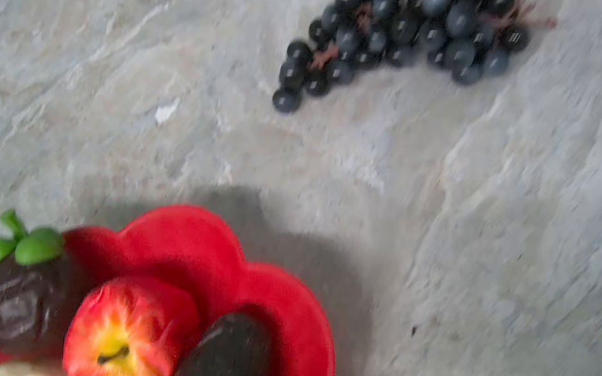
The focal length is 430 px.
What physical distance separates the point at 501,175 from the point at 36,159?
1.206 feet

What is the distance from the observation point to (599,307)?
0.749ft

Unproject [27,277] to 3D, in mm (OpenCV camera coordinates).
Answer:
(-142, 45, 229)

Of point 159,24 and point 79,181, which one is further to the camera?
point 159,24

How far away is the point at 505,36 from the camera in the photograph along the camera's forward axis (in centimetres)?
27.7

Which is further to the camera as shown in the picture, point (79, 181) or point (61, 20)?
point (61, 20)

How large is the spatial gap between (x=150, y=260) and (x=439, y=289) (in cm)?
17.9

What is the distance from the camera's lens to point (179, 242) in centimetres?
26.7

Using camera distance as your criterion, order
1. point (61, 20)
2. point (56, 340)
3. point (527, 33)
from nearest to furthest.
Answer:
point (56, 340) < point (527, 33) < point (61, 20)

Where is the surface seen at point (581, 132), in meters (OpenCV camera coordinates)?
(0.175, -0.031, 0.270)

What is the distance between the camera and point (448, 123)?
0.296 m

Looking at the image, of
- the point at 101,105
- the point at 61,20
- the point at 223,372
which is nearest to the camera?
the point at 223,372

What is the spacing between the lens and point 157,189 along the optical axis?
0.336 m

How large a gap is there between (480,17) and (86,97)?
32.3 cm

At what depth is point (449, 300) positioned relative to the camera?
25.0 cm

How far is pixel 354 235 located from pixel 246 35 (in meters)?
0.192

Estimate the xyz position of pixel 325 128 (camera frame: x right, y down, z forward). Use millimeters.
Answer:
(19, -39, 319)

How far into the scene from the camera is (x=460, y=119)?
295 millimetres

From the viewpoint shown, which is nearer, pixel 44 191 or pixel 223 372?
pixel 223 372

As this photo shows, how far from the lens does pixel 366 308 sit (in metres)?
0.260

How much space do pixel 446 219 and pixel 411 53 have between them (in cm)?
10.7

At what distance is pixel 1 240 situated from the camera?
240 millimetres

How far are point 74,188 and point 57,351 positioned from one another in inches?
6.08
